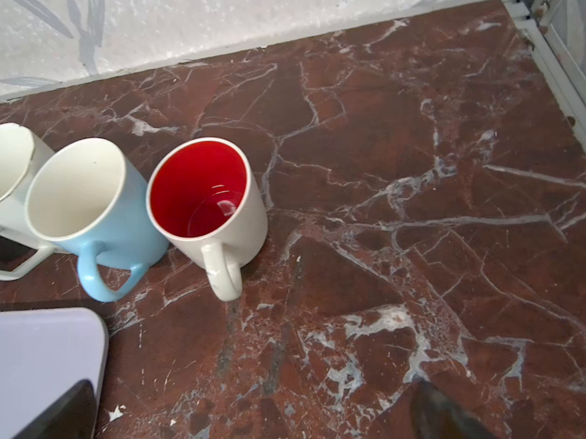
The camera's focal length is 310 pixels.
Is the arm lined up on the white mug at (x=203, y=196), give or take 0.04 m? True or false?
false
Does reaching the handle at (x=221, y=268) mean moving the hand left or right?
Confirmed: left.
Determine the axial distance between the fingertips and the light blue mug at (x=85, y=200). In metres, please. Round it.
About 0.19 m, forward only.
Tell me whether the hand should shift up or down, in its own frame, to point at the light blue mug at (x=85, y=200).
It's down.
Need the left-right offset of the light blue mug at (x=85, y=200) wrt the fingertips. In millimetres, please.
Probably 148 mm to the left.
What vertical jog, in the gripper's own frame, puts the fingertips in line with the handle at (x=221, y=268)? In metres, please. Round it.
Shift 0.04 m down.
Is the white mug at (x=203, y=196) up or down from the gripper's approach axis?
Go down.
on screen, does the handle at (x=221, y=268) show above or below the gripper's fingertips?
The handle at (x=221, y=268) appears above the gripper's fingertips in the image.
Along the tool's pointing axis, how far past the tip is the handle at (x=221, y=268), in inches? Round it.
5 in forward.
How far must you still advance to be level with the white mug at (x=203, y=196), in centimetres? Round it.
Estimated 21 cm.
